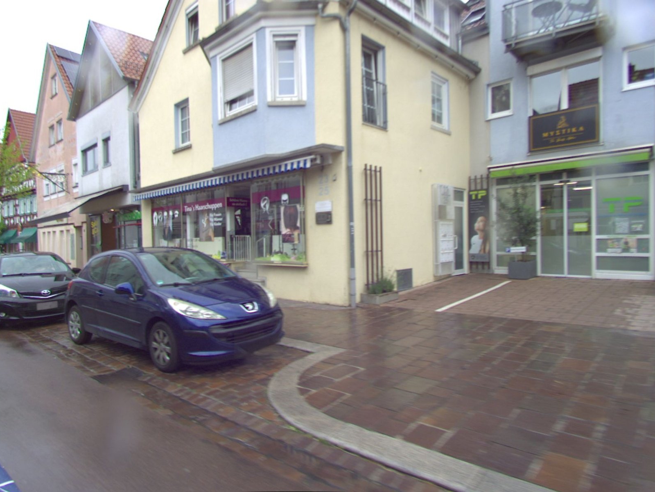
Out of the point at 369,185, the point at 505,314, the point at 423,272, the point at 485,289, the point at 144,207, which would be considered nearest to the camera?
the point at 505,314

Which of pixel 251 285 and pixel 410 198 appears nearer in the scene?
pixel 251 285

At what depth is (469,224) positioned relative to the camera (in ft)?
42.5

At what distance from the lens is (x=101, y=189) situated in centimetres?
1758

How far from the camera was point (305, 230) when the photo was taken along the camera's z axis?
29.9 feet

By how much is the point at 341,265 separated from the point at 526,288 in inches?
177

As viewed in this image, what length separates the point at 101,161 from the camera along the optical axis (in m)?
17.6

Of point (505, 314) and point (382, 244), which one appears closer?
point (505, 314)

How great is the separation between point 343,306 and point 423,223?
3.59 meters

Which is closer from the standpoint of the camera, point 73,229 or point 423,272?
point 423,272

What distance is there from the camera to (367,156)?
9088 mm

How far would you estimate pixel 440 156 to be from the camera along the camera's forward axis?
38.3 ft

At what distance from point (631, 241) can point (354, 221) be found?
7288mm

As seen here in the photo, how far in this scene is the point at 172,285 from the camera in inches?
199

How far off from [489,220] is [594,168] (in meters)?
2.82

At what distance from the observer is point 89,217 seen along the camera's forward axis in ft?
67.1

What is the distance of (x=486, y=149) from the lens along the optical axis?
507 inches

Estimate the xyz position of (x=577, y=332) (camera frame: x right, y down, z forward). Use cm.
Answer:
(662, 224, 1142)

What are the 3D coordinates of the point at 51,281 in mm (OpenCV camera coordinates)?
(-5575, 703, 7848)

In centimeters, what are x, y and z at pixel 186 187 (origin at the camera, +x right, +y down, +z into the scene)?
(-418, -170, 1185)

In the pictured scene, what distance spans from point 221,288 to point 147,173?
1117 cm

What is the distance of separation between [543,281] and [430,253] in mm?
2784

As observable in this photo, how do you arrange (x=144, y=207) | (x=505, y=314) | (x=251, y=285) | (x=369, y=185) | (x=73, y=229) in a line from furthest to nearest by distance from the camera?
(x=73, y=229) → (x=144, y=207) → (x=369, y=185) → (x=505, y=314) → (x=251, y=285)
